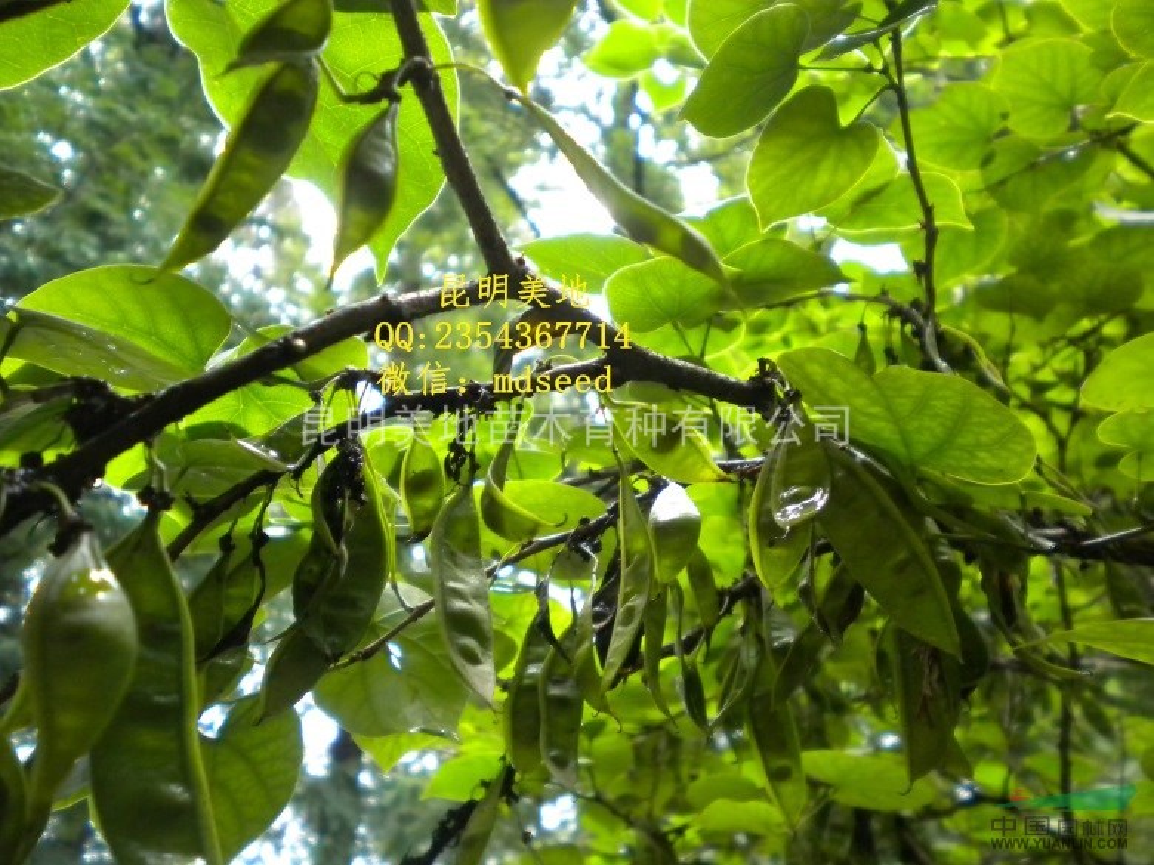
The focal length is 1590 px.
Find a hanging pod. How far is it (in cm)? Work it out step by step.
Location: (71, 667)
Edges: (27, 850), (92, 534)
Apparent size = sqrt((92 - 27)^2 + (850 - 534)^2) = 323 px
True size ≈ 8.1 cm
Depth = focal length * true size / apparent size = 1590 * 8.1 / 323 = 39.9 cm
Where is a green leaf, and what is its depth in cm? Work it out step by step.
Location: (918, 416)
Edges: (778, 363), (1033, 460)
Apparent size = sqrt((1033 - 778)^2 + (460 - 363)^2) = 273 px
True size ≈ 9.1 cm
Depth = focal length * true size / apparent size = 1590 * 9.1 / 273 = 53.0 cm
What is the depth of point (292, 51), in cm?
43.3
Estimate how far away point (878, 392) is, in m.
0.536
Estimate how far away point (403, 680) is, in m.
0.609
